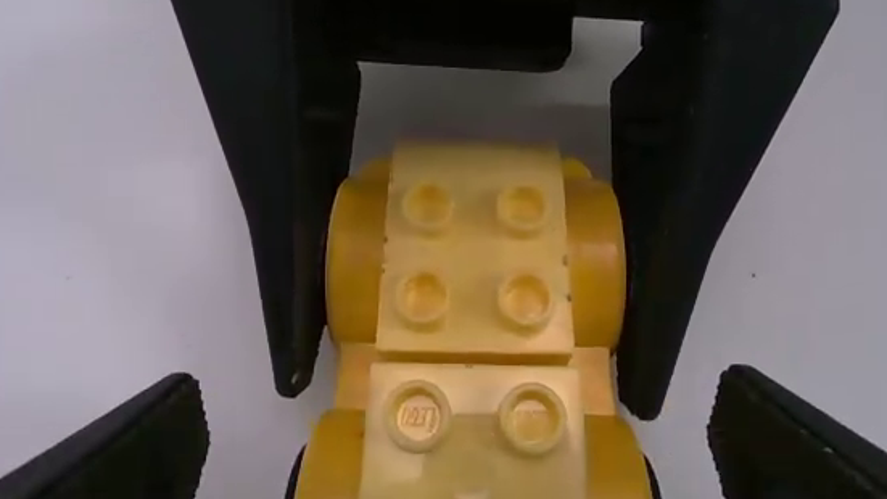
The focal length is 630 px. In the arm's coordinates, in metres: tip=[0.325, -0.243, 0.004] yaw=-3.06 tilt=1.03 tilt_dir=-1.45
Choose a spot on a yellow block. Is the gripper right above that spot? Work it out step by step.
Yellow block: pixel (472, 445)
Going straight down, the gripper lands at: (460, 406)
Offset right in the image ≈ 0.002 m
Offset up in the image ≈ -0.005 m
Image right, in the arm's axes = (cos(yaw), sin(yaw)) = (cos(-3.06), sin(-3.06)) = (-0.997, -0.082)
Image up, in the arm's axes = (-sin(yaw), cos(yaw)) = (0.082, -0.997)
Move = offset right × image right + offset up × image up = 0.002 × (-0.997, -0.082) + (-0.005) × (0.082, -0.997) = (-0.002, 0.005) m
Target = tip + move = (0.325, -0.243) + (-0.002, 0.005) = (0.323, -0.238) m
Length of the move = √((-0.002)² + 0.005²) = 0.005 m
Lined up (within 0.02 m)? 0.005 < 0.02, so yes
